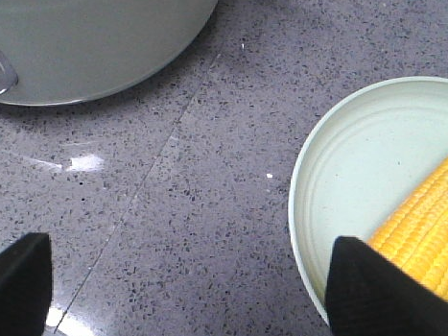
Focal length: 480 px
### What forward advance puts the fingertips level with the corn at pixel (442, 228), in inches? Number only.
5.3

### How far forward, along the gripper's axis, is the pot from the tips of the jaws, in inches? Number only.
5.2

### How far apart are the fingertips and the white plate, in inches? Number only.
9.5

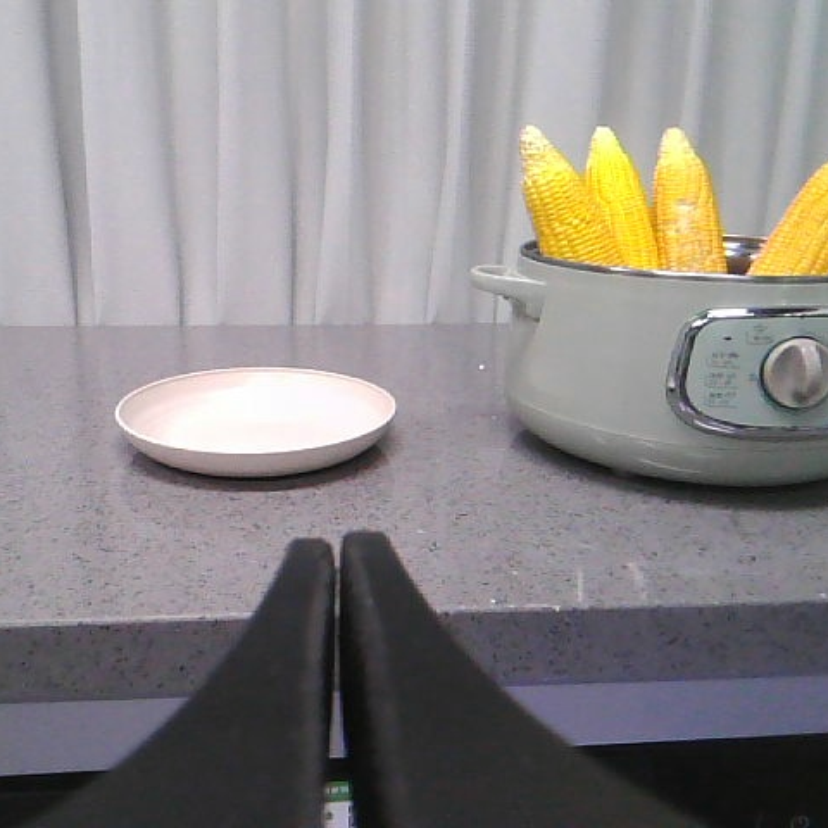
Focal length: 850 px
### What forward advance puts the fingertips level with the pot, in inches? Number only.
13.2

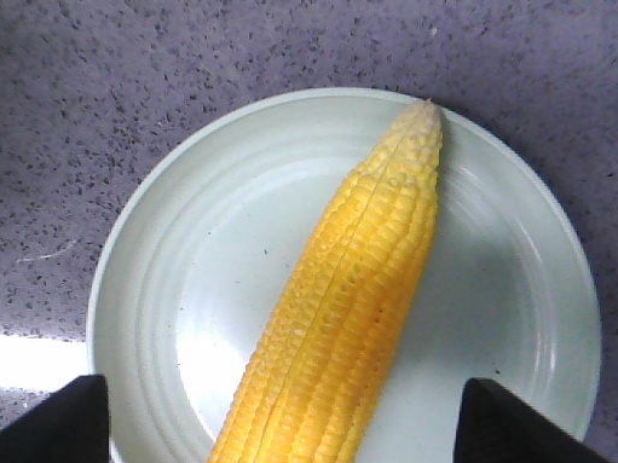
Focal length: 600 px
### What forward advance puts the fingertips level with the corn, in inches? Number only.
3.3

